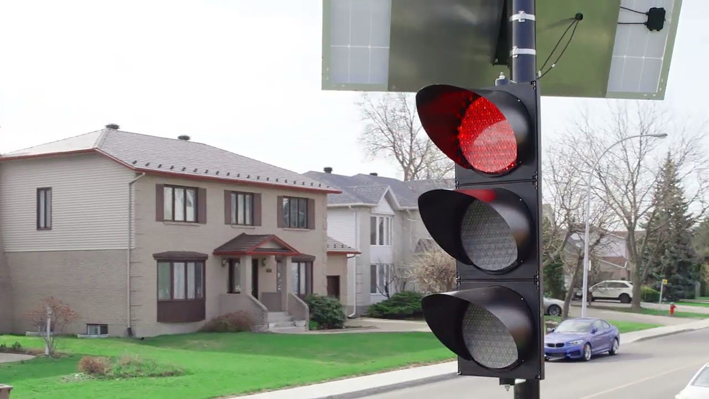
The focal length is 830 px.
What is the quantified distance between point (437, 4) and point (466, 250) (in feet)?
4.20

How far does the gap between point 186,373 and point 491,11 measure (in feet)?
65.1

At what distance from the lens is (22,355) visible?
87.1 ft

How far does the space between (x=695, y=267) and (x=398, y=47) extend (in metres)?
82.6

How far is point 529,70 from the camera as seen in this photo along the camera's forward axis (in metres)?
3.22

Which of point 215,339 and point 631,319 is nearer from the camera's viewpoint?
point 215,339

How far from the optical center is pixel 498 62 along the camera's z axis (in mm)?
4016

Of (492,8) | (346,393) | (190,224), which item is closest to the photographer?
(492,8)

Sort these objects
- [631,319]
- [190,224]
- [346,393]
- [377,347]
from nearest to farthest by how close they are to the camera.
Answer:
[346,393] → [377,347] → [190,224] → [631,319]

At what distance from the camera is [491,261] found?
3195 millimetres

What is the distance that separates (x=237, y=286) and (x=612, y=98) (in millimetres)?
33772

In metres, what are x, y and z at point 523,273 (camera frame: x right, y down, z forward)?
(0.62, 0.27, 3.05)

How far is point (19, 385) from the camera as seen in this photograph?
1953cm

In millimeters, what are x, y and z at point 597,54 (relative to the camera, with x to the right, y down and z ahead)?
(1278, -765, 4391)

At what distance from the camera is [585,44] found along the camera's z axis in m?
4.29

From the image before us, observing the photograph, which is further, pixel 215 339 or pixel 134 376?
pixel 215 339

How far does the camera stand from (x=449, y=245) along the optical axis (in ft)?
10.8

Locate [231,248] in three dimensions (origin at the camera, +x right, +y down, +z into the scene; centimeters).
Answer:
(-537, 215, 3638)

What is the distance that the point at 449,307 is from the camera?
3209 millimetres

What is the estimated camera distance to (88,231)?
3428cm

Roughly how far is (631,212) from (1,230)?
3580cm

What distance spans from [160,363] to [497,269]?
21.7m
